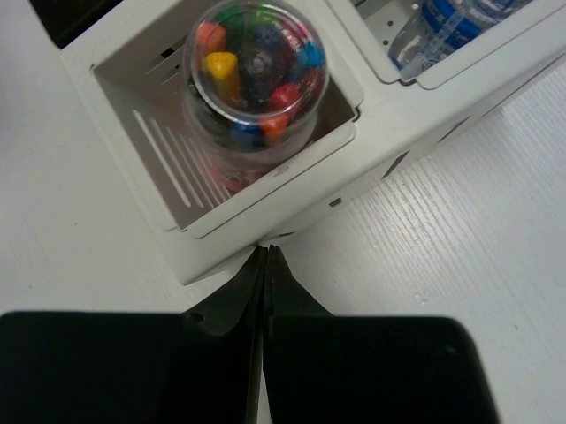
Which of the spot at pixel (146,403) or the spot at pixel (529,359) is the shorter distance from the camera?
spot at pixel (146,403)
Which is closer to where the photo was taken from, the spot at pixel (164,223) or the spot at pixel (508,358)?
spot at pixel (164,223)
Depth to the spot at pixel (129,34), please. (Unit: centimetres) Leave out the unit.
13.2
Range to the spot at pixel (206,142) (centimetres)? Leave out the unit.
11.7
